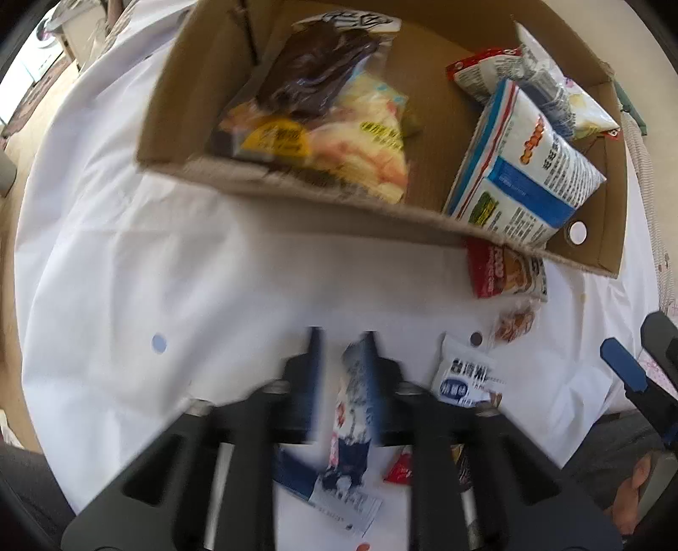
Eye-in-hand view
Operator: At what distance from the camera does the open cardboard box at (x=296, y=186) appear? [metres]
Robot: 0.064
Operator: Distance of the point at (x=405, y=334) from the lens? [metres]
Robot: 0.144
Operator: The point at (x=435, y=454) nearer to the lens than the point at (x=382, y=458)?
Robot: Yes.
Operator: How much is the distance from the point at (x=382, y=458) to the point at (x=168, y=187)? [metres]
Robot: 0.205
